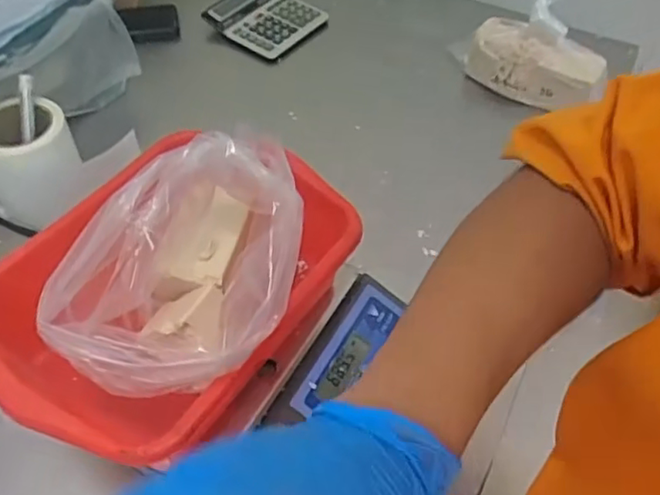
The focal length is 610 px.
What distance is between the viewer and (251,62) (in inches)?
38.41

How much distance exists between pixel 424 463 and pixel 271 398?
0.283m

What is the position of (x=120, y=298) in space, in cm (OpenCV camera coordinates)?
(-15.8, 3.8, 45.9)

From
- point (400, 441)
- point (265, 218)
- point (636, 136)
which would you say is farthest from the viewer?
point (265, 218)

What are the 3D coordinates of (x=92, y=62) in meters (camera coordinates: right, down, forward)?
(-0.327, -0.255, 0.838)

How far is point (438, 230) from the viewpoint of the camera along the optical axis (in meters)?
0.767

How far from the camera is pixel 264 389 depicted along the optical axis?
1.701 ft

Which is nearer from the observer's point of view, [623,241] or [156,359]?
[623,241]

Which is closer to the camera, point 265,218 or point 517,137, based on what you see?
point 517,137

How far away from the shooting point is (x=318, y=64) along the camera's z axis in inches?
37.49

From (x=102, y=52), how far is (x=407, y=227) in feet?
1.598

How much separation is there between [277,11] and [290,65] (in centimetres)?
13.0

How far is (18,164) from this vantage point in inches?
27.48

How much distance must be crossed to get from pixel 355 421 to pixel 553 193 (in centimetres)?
16.8

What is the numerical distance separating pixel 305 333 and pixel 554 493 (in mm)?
263

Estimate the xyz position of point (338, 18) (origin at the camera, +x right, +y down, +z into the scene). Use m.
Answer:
(0.015, -0.389, 1.036)

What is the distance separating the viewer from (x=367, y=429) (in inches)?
10.06

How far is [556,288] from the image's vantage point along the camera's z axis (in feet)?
1.073

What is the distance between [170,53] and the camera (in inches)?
38.09

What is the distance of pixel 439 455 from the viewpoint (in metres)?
0.255

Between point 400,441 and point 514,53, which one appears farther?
point 514,53

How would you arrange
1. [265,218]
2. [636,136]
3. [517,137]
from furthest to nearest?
[265,218] > [517,137] > [636,136]

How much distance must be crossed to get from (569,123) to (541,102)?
59.6 cm
